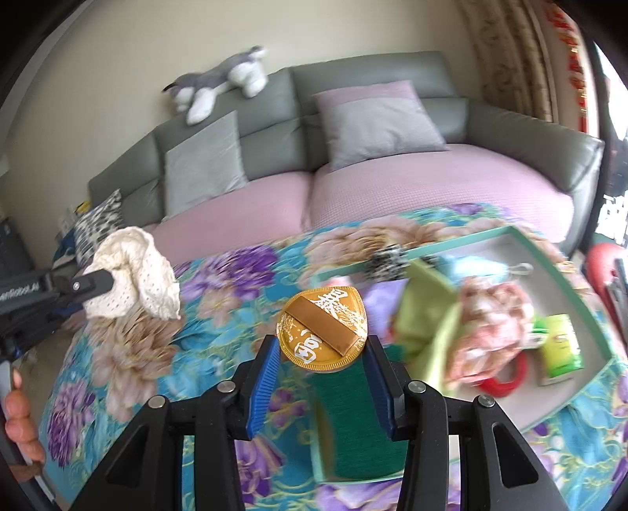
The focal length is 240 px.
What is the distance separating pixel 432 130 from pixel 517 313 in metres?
0.766

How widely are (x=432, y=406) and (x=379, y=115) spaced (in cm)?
84.4

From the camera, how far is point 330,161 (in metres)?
0.728

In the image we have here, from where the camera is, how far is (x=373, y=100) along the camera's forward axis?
0.661 m

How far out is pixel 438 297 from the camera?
7.37 inches

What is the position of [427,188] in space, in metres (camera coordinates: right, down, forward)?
(0.241, -0.197, 0.469)

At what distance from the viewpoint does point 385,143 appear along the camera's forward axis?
0.660 meters

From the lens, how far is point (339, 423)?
5.90 inches

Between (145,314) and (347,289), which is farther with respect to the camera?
(145,314)

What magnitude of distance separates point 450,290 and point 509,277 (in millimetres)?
125

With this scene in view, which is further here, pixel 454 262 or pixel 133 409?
pixel 133 409

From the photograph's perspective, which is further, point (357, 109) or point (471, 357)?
point (357, 109)

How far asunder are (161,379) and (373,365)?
0.302 metres

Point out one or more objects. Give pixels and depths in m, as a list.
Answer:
- gold round plush (322, 330): 0.119 m

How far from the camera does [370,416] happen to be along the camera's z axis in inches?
5.70

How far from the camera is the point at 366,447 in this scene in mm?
133

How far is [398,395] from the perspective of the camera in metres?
0.071

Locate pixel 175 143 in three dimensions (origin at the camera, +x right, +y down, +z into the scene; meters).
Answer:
(-0.698, -0.656, 0.897)
